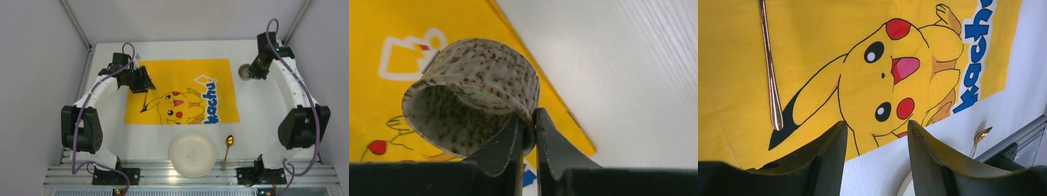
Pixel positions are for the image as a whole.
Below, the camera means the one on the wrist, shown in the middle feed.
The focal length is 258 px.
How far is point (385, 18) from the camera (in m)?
0.323
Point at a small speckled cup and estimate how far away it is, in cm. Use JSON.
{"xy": [479, 82], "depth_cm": 11.3}
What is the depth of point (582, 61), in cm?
30.2
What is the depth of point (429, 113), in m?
0.151
